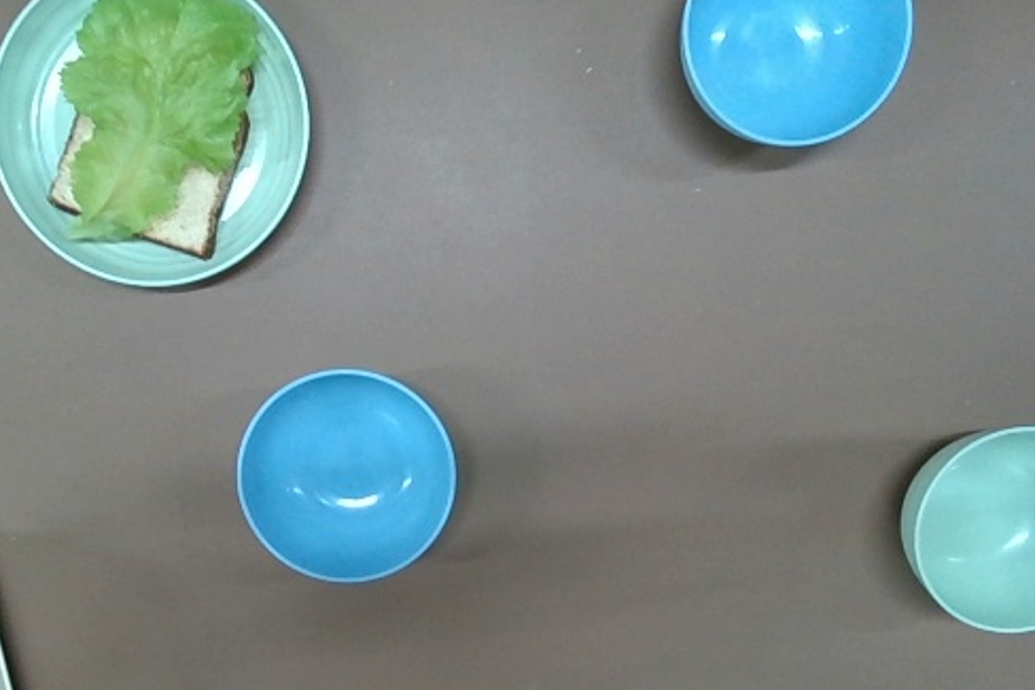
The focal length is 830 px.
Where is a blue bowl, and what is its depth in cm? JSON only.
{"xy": [798, 15], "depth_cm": 51.3}
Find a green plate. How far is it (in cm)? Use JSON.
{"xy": [30, 113], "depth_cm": 51.9}
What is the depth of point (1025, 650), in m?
0.581
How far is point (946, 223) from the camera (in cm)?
54.0
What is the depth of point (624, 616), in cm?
57.3
